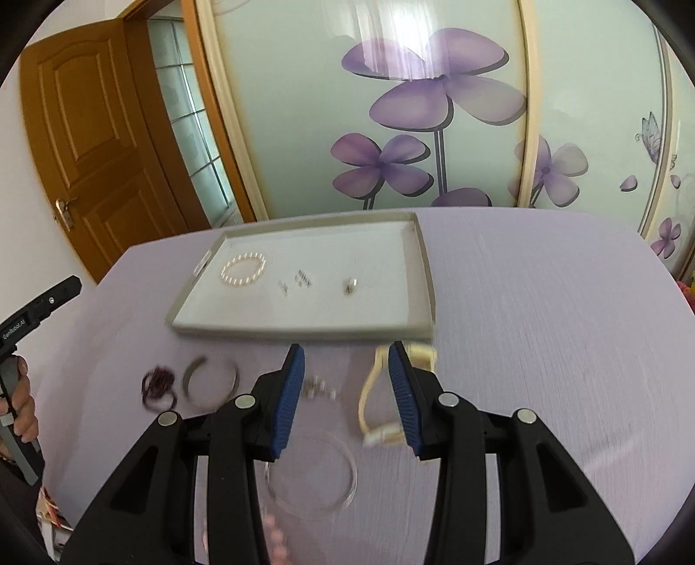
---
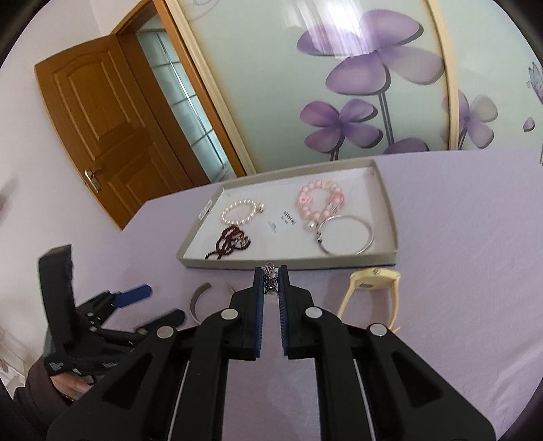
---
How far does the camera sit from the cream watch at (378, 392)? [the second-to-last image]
20.3 cm.
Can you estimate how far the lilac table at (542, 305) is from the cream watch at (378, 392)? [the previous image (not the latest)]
About 19.8 cm.
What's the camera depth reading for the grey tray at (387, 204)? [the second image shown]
It's 23.3 cm away.
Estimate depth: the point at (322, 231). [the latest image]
It's roughly 26.5 cm from the lens.
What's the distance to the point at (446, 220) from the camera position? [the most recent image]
It's about 19.9 cm away.
